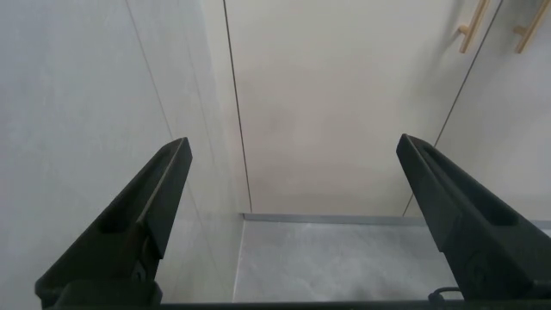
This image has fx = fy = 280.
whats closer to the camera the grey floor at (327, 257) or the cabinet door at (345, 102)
The cabinet door.

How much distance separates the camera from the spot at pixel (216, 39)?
441 millimetres.

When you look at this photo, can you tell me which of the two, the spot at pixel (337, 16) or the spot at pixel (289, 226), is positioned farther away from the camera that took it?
The spot at pixel (289, 226).

